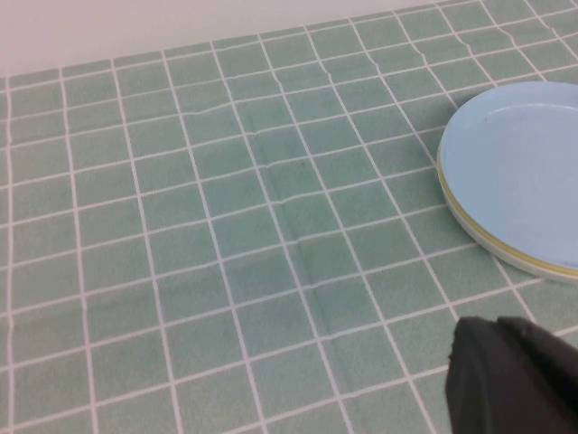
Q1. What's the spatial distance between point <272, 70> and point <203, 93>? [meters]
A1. 0.079m.

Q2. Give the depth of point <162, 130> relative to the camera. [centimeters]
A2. 52.2cm.

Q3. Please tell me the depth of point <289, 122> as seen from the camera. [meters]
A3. 0.531m.

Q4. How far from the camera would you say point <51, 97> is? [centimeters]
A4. 55.3cm.

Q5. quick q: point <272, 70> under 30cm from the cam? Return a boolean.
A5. False

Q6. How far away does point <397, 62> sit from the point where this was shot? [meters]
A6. 0.590m.

